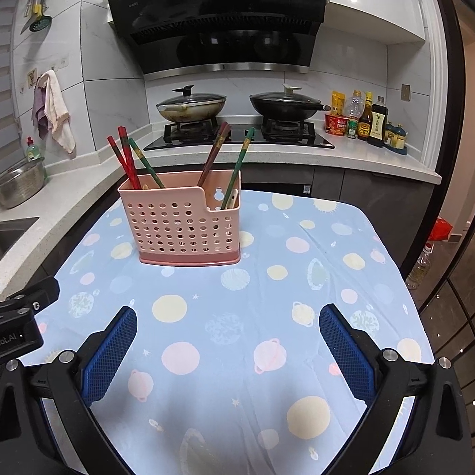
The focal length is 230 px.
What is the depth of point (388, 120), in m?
0.92
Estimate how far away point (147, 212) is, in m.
0.32
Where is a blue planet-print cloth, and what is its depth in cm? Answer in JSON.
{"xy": [228, 380], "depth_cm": 23.2}
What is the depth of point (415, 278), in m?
1.09
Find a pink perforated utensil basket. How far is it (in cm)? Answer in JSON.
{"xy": [173, 226], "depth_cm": 33.6}
